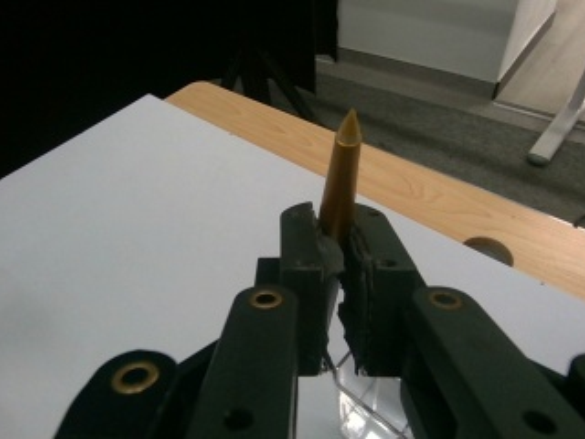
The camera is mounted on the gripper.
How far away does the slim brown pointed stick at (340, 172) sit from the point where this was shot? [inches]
3.5 in.
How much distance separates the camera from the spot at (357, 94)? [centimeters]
173.3 cm.
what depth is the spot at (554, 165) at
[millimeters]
1323 mm.
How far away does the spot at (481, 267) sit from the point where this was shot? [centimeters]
35.9 cm.
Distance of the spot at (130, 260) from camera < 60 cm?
Yep.
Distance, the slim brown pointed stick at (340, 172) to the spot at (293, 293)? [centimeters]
3.0 cm.
